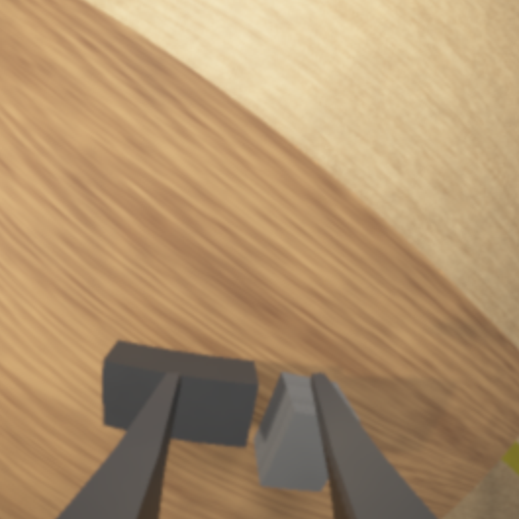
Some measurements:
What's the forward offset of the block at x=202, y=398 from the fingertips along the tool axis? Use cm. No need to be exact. 4
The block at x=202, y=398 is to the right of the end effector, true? No
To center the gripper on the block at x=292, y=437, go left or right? right
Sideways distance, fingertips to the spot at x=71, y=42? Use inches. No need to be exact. left: 5
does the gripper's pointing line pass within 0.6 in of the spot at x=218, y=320 No
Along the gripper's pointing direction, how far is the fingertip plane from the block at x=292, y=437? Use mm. 22
